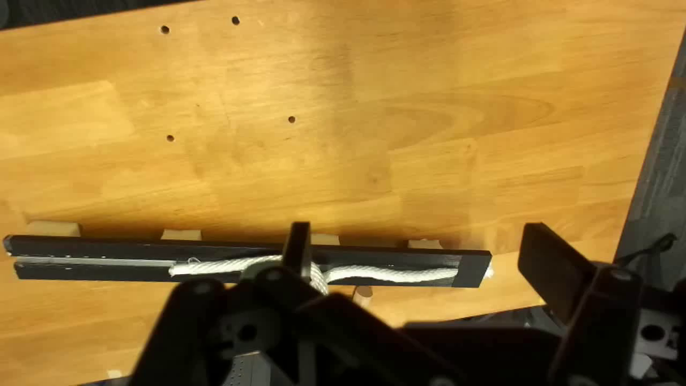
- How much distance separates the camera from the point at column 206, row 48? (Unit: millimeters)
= 463
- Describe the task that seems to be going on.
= A robot or hand-held gripper seems to be handling a rope along a slotted black holder.
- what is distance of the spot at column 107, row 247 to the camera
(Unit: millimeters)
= 523
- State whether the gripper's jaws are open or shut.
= The jaws are open, with a wide gap between them.
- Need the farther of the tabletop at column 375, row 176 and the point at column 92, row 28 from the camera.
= tabletop at column 375, row 176
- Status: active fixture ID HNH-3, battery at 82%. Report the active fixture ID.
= HNH-3
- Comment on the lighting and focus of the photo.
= The wooden surface is brightly lit with a soft glare, while the gripper is dark and the image is slightly soft.
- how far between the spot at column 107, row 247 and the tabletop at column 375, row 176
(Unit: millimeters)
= 376
